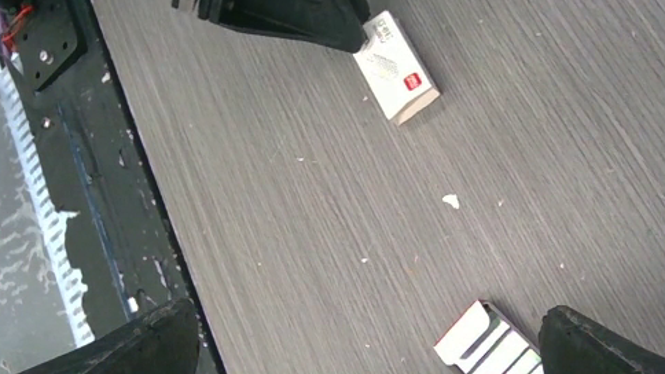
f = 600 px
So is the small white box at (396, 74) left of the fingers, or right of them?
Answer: right
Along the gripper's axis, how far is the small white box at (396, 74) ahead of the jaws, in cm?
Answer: 19.8
